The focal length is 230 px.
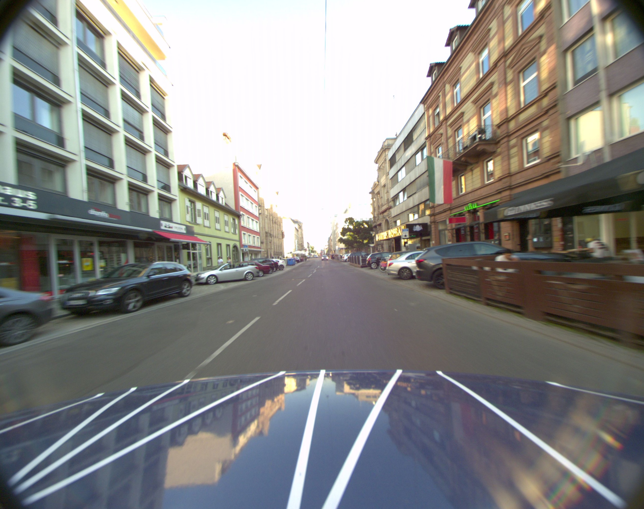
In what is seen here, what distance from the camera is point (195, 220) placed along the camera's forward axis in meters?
21.8

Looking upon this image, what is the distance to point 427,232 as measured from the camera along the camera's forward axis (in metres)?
22.7

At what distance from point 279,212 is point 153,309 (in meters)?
64.0

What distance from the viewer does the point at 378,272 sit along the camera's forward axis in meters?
17.7

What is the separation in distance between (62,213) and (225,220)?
19.6m

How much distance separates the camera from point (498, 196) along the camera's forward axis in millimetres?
14225

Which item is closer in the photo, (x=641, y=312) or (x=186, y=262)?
(x=641, y=312)

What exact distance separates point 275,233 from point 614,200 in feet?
196

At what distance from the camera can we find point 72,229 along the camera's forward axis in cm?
1073

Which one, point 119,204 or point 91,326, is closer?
point 91,326

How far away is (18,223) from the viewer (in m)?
8.79

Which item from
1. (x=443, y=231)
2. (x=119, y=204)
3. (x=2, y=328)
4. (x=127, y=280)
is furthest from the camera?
(x=443, y=231)

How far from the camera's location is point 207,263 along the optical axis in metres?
23.4

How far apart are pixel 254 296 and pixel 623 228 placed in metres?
16.7

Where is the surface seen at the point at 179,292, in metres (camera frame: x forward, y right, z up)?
(9.86, -6.28, -1.54)

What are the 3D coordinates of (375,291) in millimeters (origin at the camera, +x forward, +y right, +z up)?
(9690, 2248, -1487)

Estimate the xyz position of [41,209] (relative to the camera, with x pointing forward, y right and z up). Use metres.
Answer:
(8.74, -10.88, 1.84)

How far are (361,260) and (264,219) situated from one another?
3180cm

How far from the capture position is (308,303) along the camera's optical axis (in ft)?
26.0

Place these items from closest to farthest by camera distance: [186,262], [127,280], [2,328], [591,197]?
[591,197] → [2,328] → [127,280] → [186,262]

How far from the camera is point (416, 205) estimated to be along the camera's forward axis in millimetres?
26108

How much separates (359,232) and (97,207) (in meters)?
54.6
